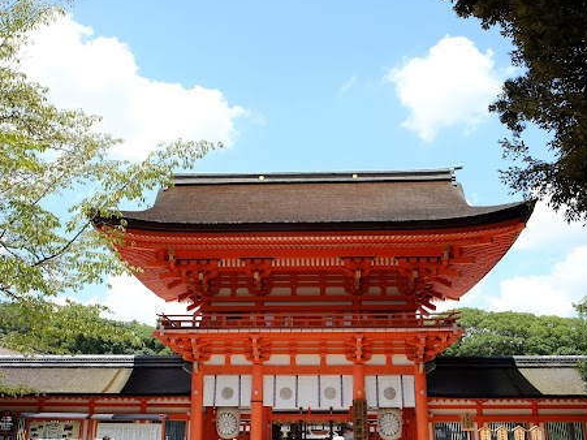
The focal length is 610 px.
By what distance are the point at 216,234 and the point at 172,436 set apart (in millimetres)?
6028

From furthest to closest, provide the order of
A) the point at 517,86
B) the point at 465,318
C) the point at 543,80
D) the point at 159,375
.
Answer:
the point at 465,318, the point at 159,375, the point at 517,86, the point at 543,80

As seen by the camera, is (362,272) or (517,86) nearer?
(517,86)

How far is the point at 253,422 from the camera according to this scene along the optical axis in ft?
51.1

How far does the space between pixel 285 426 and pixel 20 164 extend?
108 feet

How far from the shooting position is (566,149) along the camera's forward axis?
6.81m

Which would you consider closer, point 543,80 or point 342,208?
point 543,80

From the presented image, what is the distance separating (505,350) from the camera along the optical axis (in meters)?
55.9

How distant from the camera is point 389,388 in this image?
16028 millimetres

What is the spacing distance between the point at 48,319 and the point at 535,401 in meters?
13.0

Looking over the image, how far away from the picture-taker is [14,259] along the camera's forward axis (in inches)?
386

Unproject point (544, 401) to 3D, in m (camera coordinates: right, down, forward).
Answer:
(6.89, 4.99, 16.82)

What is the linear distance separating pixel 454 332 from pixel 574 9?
10769mm

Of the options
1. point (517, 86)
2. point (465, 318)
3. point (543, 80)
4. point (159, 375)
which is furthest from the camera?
point (465, 318)

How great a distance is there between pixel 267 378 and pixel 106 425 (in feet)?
15.8

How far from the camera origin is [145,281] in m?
19.6

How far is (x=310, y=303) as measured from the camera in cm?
1704

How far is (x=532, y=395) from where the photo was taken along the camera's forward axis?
657 inches

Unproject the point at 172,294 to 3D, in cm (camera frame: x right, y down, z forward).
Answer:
(-430, 266, 2126)

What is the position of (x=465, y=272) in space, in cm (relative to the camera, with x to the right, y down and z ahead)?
(535, 165, 1908)

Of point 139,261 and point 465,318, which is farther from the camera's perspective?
point 465,318

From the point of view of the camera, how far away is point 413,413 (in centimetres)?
1675

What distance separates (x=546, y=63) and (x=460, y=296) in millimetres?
15698
